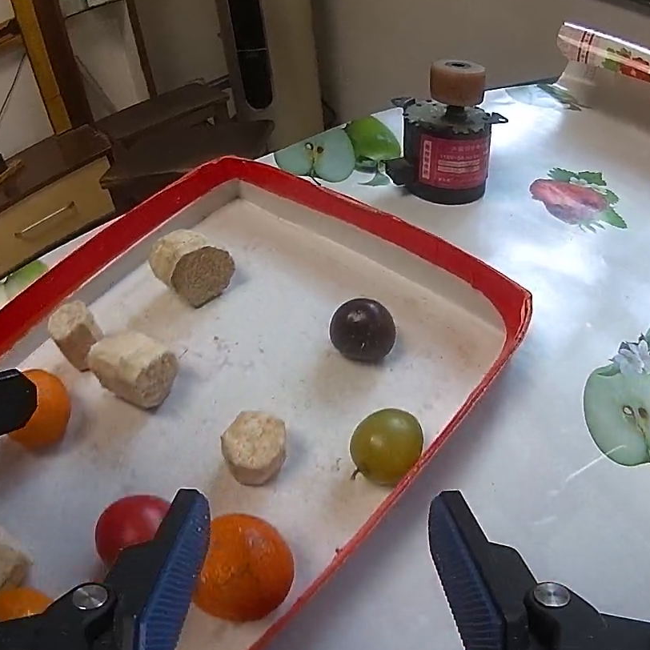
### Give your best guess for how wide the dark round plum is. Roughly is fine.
3 cm.

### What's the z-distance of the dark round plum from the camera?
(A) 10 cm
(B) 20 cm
(B)

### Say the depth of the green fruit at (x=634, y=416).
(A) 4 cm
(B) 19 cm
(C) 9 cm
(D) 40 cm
(B)

